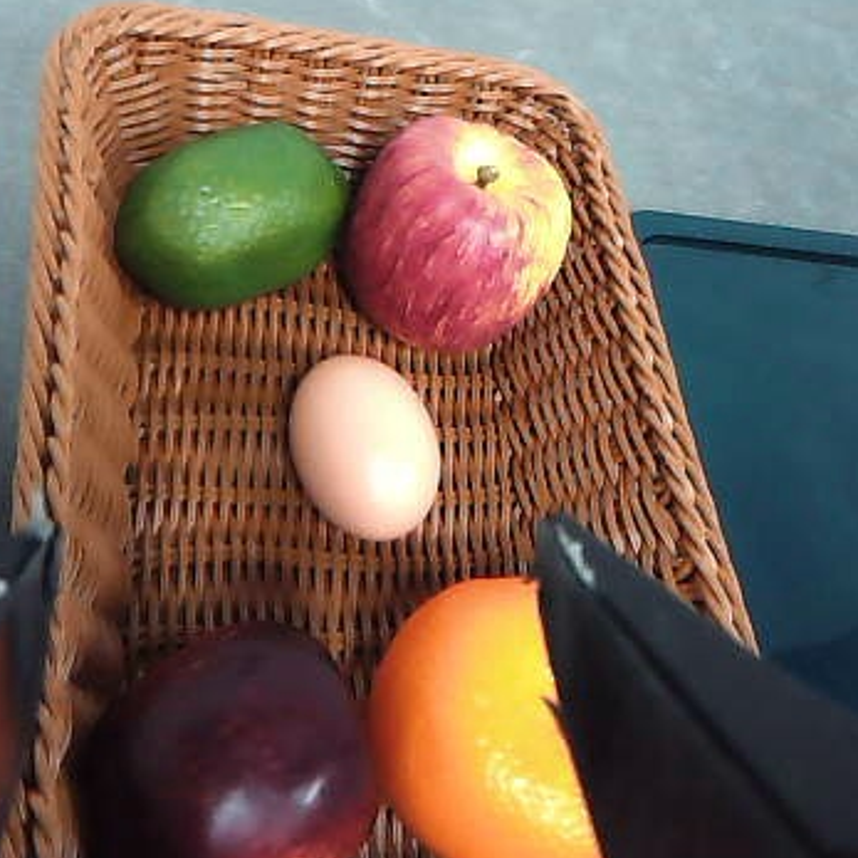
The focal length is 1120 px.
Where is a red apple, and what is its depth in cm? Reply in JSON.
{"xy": [461, 223], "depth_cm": 34.2}
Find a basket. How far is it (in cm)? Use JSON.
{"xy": [154, 438], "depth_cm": 34.8}
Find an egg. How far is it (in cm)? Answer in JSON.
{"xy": [362, 433], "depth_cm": 32.8}
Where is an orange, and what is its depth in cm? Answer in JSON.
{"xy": [478, 777], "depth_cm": 26.6}
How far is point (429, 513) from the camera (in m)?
0.330
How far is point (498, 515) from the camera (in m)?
0.371
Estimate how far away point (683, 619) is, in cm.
10.0
